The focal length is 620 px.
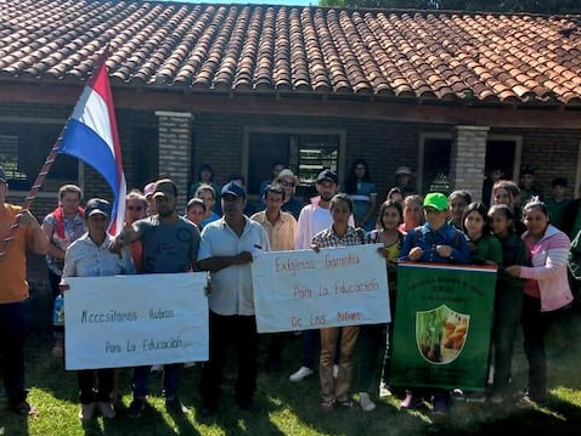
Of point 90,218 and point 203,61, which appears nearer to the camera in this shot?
point 90,218

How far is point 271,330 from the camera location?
489 centimetres

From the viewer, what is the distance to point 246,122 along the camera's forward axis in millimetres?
11523

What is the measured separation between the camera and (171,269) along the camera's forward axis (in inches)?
186

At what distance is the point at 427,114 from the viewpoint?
29.2 feet

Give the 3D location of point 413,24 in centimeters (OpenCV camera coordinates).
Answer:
(251, -392, 1291)

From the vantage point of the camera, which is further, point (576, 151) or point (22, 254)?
point (576, 151)

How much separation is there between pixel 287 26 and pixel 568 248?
9.07 m

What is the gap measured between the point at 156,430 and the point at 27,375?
1.83 meters

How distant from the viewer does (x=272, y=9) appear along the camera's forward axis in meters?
14.3

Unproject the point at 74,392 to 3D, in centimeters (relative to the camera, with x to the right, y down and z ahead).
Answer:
(-186, 151, 529)

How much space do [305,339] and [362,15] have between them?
9835 mm

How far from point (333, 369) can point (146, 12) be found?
10.4 m

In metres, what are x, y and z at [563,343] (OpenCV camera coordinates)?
(3.12, 1.43, 7.04)

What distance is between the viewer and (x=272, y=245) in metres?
5.35

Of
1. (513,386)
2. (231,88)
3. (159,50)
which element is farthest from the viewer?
(159,50)

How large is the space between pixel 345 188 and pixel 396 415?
14.4ft

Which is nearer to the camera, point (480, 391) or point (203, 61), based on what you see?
point (480, 391)

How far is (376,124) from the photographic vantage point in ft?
37.8

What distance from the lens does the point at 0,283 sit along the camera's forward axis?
449cm

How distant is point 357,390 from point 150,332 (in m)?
1.91

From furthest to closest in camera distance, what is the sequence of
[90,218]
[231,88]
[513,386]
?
1. [231,88]
2. [513,386]
3. [90,218]

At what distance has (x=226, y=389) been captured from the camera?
5450mm
